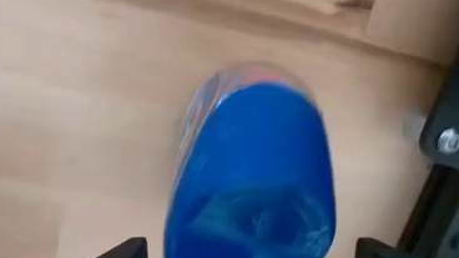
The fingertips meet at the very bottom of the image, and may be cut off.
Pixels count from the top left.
Question: How far should the hand move laterally to line up with the blue bottle?
Answer: 0.4 centimeters left

Question: What's the distance to the blue bottle from the camera position?
a: 23.8 centimeters
b: 8.9 centimeters
c: 14.5 centimeters
Answer: b

